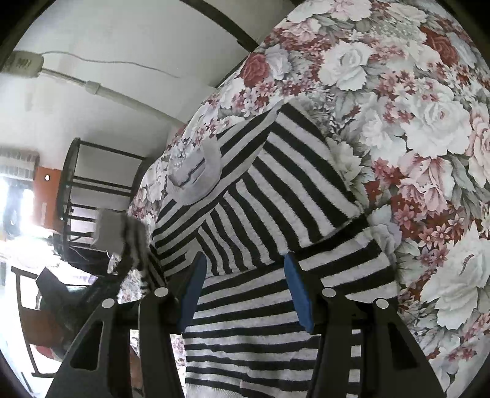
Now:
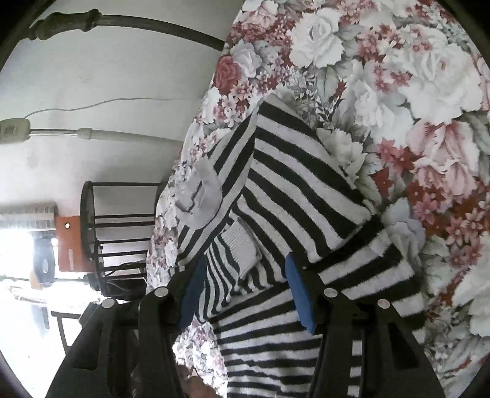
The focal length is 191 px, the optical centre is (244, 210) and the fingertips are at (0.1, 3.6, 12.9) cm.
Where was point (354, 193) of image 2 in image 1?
[349, 194]
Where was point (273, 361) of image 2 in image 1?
[242, 345]
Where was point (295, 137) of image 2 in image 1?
[309, 139]
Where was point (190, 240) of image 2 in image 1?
[173, 216]
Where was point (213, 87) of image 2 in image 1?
[239, 77]
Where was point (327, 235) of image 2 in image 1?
[321, 224]
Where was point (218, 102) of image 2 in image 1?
[240, 91]
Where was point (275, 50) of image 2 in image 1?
[306, 64]
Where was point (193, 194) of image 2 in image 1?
[191, 170]
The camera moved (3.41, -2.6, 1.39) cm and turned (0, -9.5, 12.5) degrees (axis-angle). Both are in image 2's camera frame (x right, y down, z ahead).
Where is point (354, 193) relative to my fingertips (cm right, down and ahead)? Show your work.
Match in image 1: (349, 194)
Lens distortion: significant, but it mostly cancels in the depth
Corrected for the turn = (349, 194) rotated by (0, 9.5, -12.5) degrees = (388, 164)
Shift in x = 388 − 354 = 34 px
Pixels from centre = 388 − 244 = 144 px
Depth = (focal length × move right − pixels from centre × move ahead) ÷ shift = (191 × 3.41 − 144 × 1.39) ÷ 34 = (651.31 − 200.16) ÷ 34 = 451.15 ÷ 34 = 13.3 cm
Right of the camera ≈ 8.7 cm
Down from the camera ≈ -1.3 cm
From the fingertips = (right, down, depth) − fingertips = (8.7, -1.3, 13.3) − (0.1, 3.6, 12.9) = (8.6, -4.9, 0.4) cm
Would the fingertips close on that exact spot? no
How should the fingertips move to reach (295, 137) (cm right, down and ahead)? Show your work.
Match in image 1: (309, 139)
Lens distortion: small
Corrected for the turn = (309, 139) rotated by (0, 9.5, -12.5) degrees = (328, 117)
Shift in x = 328 − 295 = 33 px
Pixels from centre = 328 − 244 = 84 px
Depth = (focal length × move right − pixels from centre × move ahead) ÷ shift = (191 × 3.41 − 84 × 1.39) ÷ 33 = (651.31 − 116.76) ÷ 33 = 534.55 ÷ 33 = 16.2 cm
Right of the camera ≈ 4.7 cm
Down from the camera ≈ -6.7 cm
From the fingertips = (right, down, depth) − fingertips = (4.7, -6.7, 16.2) − (0.1, 3.6, 12.9) = (4.6, -10.3, 3.3) cm
Would the fingertips close on that exact spot? no
